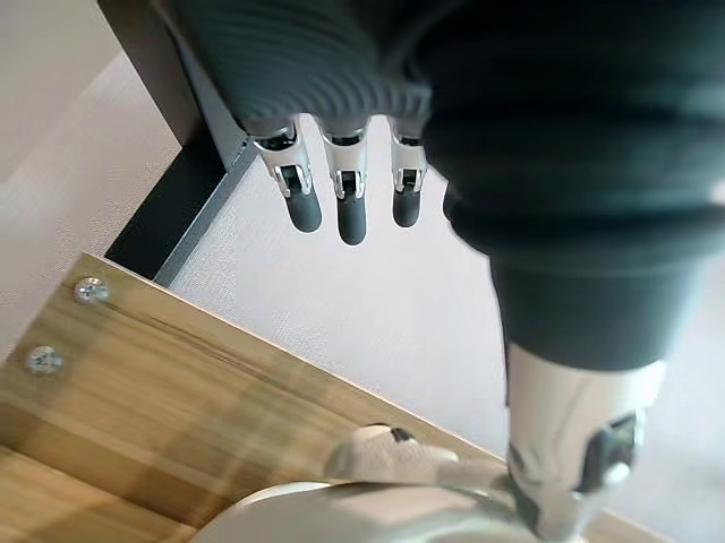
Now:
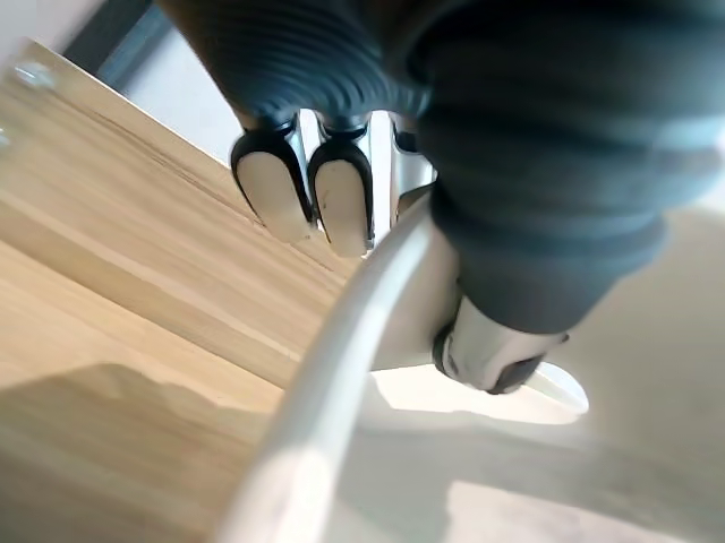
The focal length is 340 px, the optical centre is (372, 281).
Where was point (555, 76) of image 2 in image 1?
on the gripper
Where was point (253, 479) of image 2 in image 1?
out of view
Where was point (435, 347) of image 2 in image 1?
on the gripper
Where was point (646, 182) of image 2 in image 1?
moved
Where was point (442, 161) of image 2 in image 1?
on the gripper
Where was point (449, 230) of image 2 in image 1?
on the gripper
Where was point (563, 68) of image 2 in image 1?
on the gripper
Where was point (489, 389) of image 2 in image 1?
on the gripper
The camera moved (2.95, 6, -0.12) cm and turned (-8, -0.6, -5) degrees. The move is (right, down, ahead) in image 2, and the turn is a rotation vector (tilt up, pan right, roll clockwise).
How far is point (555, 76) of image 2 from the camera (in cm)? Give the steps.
In image 1: it moves with the camera, so can't triangulate
Depth ≈ 4.8 cm
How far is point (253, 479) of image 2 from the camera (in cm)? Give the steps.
In image 1: out of view, so can't triangulate
Depth ≈ 4.5 cm
